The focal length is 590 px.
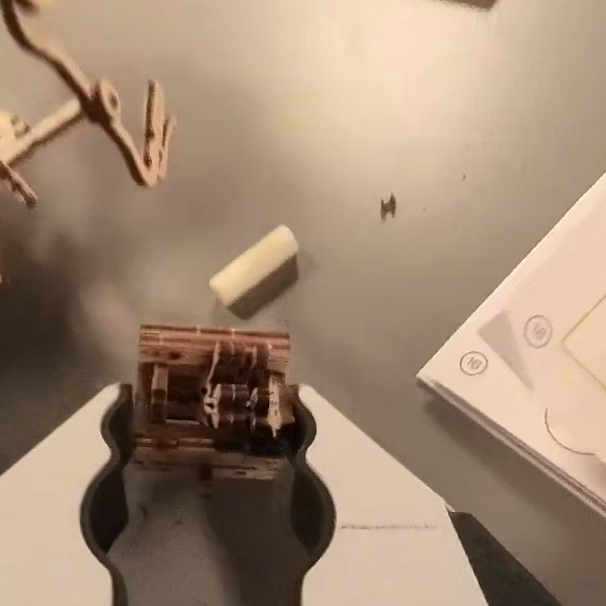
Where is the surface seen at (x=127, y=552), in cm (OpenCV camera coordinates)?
(-5.0, 7.0, 15.0)

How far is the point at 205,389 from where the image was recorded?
0.458 feet

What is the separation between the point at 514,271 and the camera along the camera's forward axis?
176 mm

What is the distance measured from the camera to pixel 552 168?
19.1 centimetres

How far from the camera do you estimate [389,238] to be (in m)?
0.187

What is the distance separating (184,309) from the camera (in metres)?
0.184

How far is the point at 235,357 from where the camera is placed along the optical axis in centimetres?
13.8

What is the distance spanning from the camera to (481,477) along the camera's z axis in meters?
0.152

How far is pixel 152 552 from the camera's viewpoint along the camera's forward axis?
15.0 centimetres

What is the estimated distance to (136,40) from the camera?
0.238 meters
